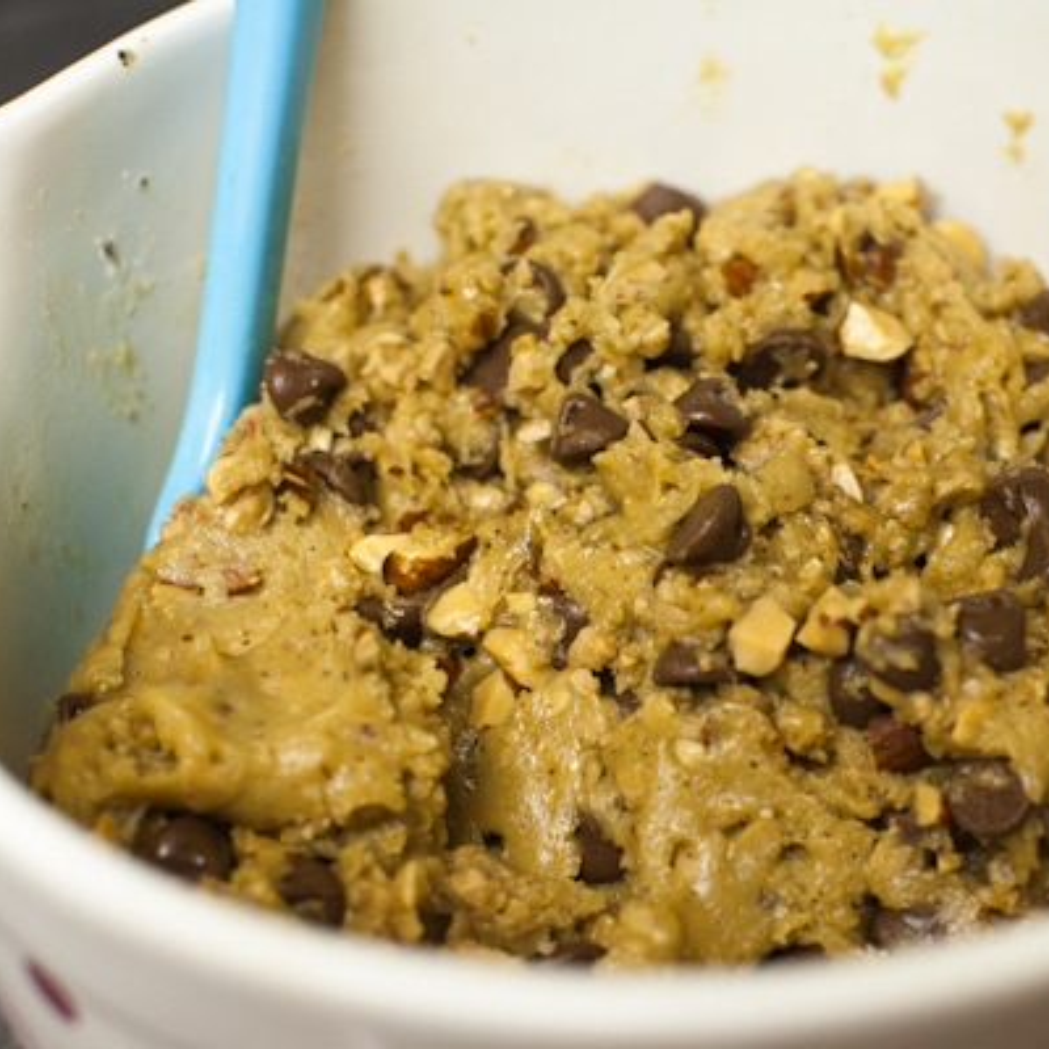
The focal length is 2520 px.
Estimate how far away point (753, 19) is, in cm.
38.1
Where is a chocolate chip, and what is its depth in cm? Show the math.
Position in the image: (184, 845)
Endpoints: (137, 835), (232, 858)
Size in pixels = sqrt((232 - 137)^2 + (858 - 835)^2) = 98 px
Physical size: about 1.1 cm
Distance from the camera = focal length * physical size / size in pixels = 2520 * 1.1 / 98 = 28.3 cm
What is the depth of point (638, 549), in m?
0.327
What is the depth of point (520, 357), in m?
0.346
